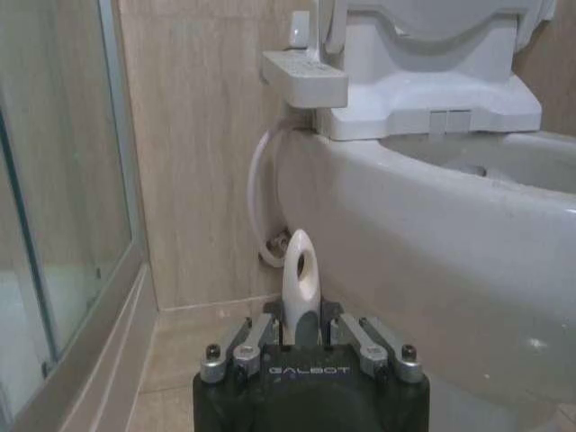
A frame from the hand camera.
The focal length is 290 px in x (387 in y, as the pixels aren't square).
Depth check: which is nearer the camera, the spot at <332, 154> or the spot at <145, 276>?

The spot at <332, 154>

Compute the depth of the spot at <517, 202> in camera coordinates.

About 0.214 metres

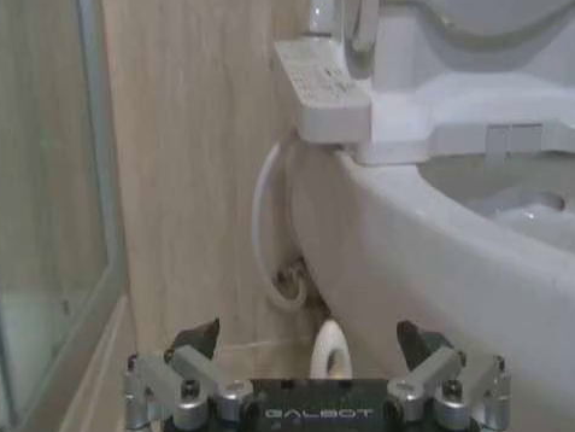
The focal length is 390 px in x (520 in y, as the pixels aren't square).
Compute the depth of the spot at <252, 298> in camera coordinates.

About 0.884 metres

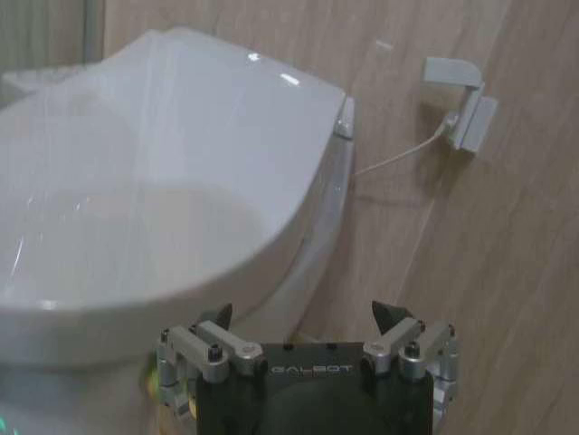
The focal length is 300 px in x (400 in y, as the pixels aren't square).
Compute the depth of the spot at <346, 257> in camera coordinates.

About 0.880 metres

